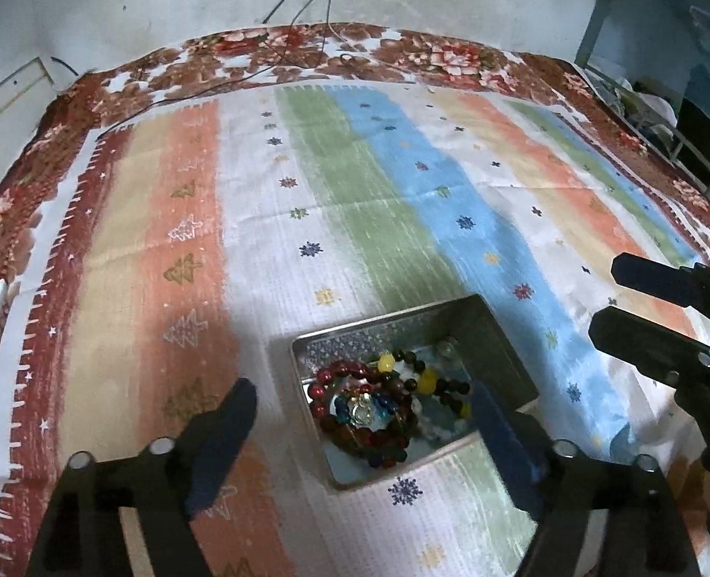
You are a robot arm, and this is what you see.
1. How far is the striped bedspread at (252,227) located from the metal tin at (495,342), in mm? Digits only.
264
2. Can you tell how far the striped bedspread at (252,227) is from the camera, in mm? Digits only.
332
3. Which of the point at (445,314) and the point at (236,157) is at the greater distance from the camera?
point at (236,157)
